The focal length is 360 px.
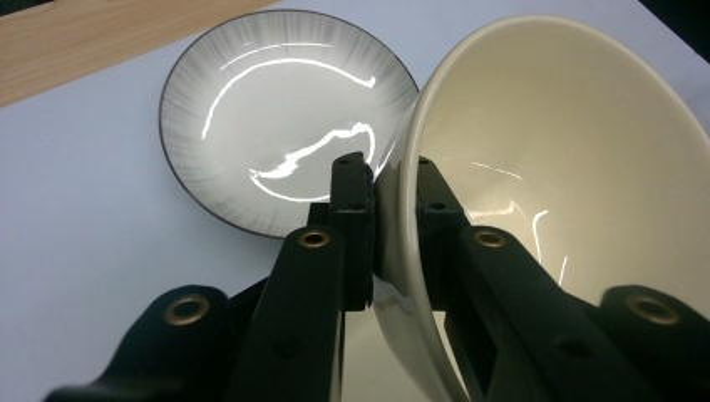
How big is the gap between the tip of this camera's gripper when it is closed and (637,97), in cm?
8.5

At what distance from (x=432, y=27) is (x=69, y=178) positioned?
12.62 inches

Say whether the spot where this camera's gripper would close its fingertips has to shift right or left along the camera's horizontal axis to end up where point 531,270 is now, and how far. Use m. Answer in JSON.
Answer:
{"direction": "right", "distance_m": 0.024}

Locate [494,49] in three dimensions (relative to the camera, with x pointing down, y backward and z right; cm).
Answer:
(-4.3, -10.3, 4.0)

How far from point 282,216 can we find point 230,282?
0.05m

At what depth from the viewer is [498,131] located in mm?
130

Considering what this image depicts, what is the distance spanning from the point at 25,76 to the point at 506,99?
348mm

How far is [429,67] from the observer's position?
1.066 ft

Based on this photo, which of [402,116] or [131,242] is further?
[402,116]

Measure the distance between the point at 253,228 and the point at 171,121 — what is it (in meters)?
0.09

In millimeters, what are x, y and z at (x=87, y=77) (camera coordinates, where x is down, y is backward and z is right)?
(-92, -269, -199)

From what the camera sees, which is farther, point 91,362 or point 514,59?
point 91,362

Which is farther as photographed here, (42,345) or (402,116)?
(402,116)

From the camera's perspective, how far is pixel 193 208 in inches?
9.76

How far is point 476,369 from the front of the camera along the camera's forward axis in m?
0.06

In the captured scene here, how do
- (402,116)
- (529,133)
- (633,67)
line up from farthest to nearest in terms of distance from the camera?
(402,116)
(529,133)
(633,67)

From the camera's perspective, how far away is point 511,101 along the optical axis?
11.9 centimetres

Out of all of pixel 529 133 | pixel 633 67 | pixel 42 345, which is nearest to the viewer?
pixel 633 67

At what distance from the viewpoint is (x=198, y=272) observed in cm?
23.4

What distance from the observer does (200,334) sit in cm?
5.3

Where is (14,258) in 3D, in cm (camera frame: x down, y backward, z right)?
(3.5, -21.8, -20.6)

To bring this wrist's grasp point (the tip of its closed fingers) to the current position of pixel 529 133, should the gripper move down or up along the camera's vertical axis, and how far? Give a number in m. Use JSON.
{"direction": "up", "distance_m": 0.020}

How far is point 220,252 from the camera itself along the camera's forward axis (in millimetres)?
241

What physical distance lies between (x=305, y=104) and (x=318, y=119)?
0.054ft

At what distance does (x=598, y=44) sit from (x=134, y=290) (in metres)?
0.26

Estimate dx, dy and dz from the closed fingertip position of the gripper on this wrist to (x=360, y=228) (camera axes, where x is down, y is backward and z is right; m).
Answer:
(0.010, 0.031, -0.004)

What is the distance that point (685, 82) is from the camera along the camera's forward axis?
37.2cm
